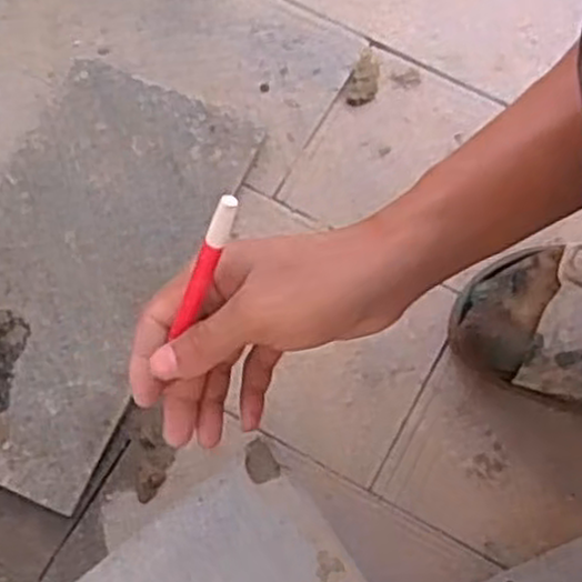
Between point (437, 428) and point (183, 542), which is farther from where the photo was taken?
point (437, 428)

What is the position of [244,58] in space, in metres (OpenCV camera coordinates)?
(-0.035, -0.174, 0.653)

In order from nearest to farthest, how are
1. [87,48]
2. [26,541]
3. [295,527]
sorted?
[295,527] → [26,541] → [87,48]

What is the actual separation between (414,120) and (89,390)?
307 mm

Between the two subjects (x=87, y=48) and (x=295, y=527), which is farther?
(x=87, y=48)

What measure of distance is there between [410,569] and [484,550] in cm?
4.9

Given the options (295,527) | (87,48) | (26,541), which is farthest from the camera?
(87,48)

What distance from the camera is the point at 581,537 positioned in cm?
52.4

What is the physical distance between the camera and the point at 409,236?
381 mm

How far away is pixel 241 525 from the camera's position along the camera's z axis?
39.8 centimetres

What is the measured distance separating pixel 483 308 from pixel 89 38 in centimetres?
35.9

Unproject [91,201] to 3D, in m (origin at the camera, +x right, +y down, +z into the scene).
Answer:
(-0.139, -0.061, 0.588)

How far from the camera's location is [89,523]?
0.52 meters

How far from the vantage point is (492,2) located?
68.3 centimetres

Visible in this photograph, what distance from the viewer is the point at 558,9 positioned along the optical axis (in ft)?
2.21

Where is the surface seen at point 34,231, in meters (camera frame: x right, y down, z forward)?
(-0.175, -0.039, 0.575)

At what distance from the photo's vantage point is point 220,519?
40.3 cm

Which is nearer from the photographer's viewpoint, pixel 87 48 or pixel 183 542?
pixel 183 542

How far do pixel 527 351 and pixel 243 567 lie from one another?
0.23 m

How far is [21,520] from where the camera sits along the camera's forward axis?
20.16 inches

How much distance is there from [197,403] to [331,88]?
0.31 metres

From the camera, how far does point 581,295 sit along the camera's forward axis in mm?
532

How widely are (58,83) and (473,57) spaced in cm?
31.3
